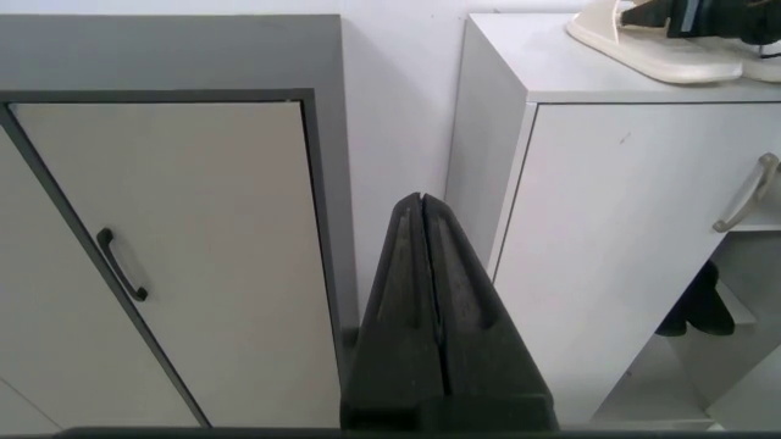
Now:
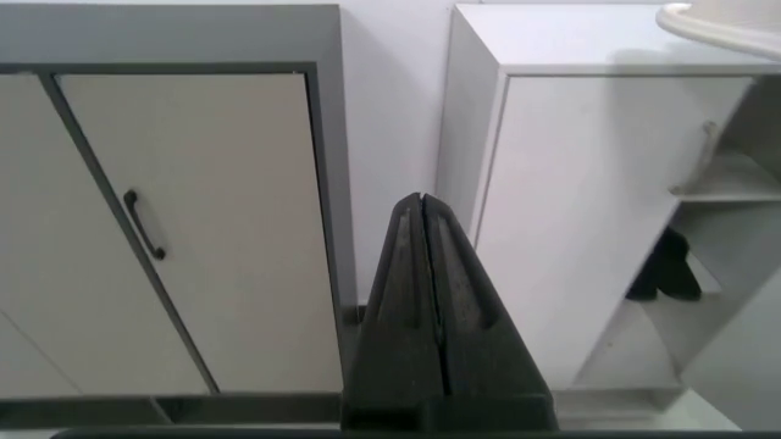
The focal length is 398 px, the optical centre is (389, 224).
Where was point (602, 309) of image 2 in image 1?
[628, 346]
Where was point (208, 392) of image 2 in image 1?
[199, 426]
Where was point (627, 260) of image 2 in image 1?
[660, 297]
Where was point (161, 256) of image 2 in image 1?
[143, 296]
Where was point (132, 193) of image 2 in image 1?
[107, 231]
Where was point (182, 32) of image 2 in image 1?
[162, 48]
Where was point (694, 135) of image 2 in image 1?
[748, 167]
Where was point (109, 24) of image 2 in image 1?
[81, 39]
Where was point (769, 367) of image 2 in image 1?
out of view
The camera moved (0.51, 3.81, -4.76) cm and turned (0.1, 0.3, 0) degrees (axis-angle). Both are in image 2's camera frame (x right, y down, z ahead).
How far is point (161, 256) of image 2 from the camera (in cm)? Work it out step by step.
Match in image 1: (143, 296)
Lens distortion: small
Without the rotation = (143, 296) rotated by (-0.1, -0.3, 0) degrees = (140, 297)
Parallax in y = 297 − 256 = 41 px
Pixels from centre = 297 − 224 = 73 px
Depth = (focal length × move down − pixels from centre × move ahead) / parallax = (398 × 3.81 − 73 × (-4.76)) / 41 = (1516.38 − (-347.48)) / 41 = 1863.86 / 41 = 45.5 cm
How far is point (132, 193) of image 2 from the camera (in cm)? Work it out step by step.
Match in image 1: (107, 231)
Lens distortion: small
Without the rotation = (107, 231) rotated by (-0.1, -0.3, 0) degrees = (104, 232)
Parallax in y = 232 − 193 = 39 px
Pixels from centre = 232 − 224 = 8 px
Depth = (focal length × move down − pixels from centre × move ahead) / parallax = (398 × 3.81 − 8 × (-4.76)) / 39 = (1516.38 − (-38.08)) / 39 = 1554.46 / 39 = 39.9 cm
